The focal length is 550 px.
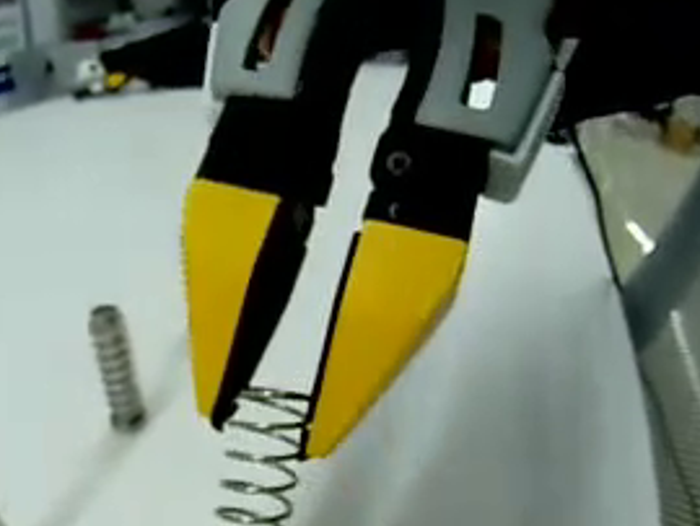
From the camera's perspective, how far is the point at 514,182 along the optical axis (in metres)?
0.109

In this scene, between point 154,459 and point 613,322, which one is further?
point 613,322

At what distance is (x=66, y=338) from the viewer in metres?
0.275

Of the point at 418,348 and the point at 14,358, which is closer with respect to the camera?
the point at 418,348

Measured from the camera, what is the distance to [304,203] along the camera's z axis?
0.119 metres

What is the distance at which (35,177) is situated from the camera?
22.35 inches

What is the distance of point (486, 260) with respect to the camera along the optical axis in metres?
0.394

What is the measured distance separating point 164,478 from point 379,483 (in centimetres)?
8.5

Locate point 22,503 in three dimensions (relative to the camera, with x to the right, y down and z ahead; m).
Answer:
(-0.124, 0.094, 0.171)

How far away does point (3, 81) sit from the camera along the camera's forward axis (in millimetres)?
2204

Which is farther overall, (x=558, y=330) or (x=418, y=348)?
(x=558, y=330)

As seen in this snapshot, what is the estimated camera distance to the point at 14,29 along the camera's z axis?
218.4cm

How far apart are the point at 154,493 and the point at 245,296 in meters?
0.129

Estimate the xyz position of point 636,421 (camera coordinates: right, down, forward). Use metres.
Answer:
(0.148, 0.073, 0.241)

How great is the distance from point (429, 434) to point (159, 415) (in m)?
0.120

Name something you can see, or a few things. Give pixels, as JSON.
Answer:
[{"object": "spring", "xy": [252, 511]}]

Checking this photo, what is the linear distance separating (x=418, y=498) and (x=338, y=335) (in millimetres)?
129

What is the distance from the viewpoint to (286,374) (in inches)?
10.32
